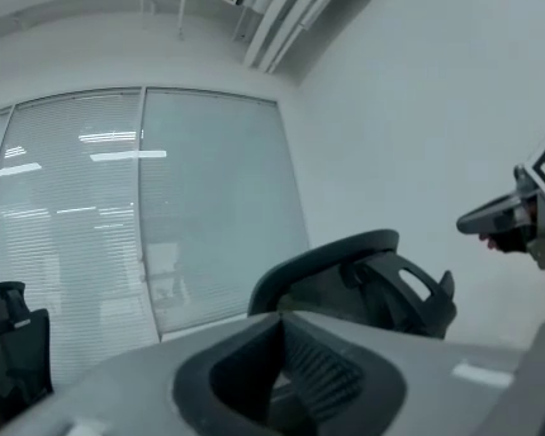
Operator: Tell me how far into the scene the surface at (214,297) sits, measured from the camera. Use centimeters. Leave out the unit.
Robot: 103.6
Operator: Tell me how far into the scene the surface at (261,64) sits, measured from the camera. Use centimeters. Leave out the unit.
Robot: 146.6
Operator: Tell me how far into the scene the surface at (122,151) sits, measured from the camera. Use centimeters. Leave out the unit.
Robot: 94.8
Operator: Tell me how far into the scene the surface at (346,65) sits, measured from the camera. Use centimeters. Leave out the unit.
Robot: 116.1
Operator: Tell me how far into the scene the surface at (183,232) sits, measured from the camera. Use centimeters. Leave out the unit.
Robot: 103.2
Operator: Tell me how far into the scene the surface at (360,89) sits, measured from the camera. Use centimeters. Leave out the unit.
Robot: 111.0
